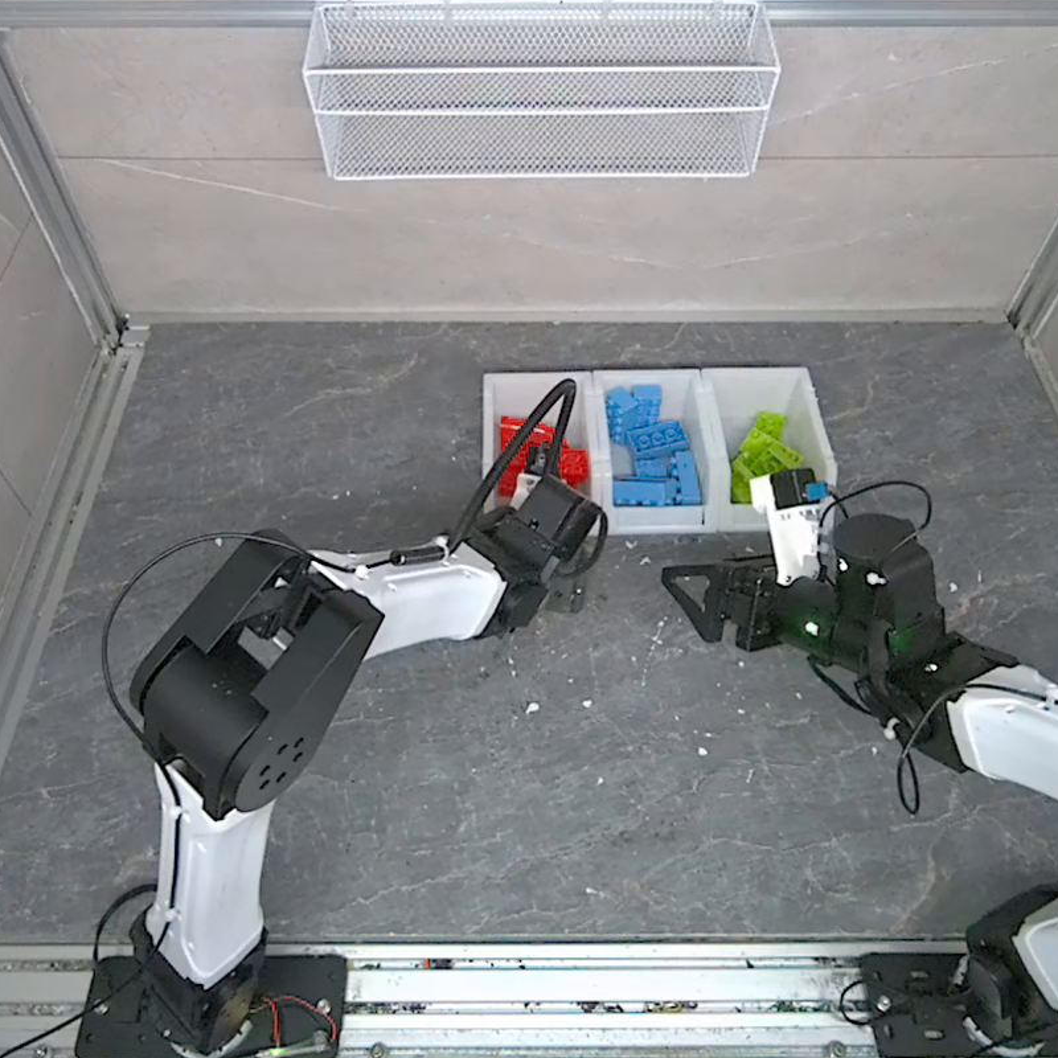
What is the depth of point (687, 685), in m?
0.925
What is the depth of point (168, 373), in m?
1.180
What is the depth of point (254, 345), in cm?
121.0
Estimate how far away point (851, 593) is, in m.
0.701
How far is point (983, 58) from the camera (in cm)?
100.2
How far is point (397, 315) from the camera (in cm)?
125.7
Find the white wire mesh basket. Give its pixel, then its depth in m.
(605, 66), 0.939 m
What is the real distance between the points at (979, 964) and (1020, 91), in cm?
83.4
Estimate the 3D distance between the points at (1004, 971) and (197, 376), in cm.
98.5
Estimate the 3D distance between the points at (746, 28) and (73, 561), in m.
0.877
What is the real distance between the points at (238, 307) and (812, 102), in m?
0.747
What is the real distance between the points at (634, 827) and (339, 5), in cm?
79.7
